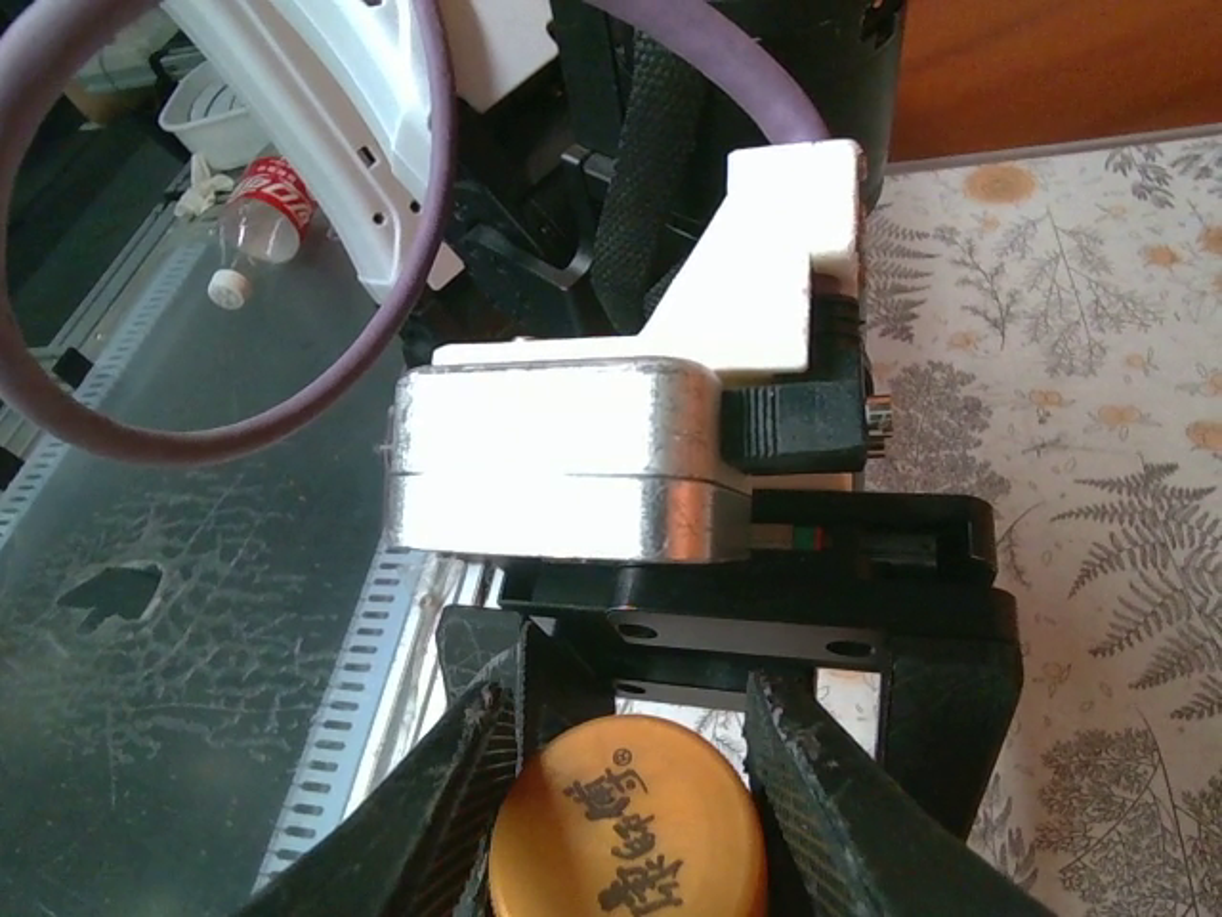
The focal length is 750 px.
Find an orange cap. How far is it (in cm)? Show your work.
Position in the image: (631, 820)
Opposite edges: (499, 815), (755, 815)
Size in pixels = 755 - 499 = 256 px
Real size: about 2.9 cm
Depth = focal length * real size / size in pixels = 750 * 2.9 / 256 = 8.5 cm
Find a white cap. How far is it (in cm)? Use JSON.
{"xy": [231, 287], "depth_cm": 62.2}
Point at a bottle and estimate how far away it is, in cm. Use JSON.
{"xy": [264, 218], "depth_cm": 67.1}
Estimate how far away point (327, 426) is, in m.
0.556
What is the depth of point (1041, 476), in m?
0.397
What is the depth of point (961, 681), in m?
0.117
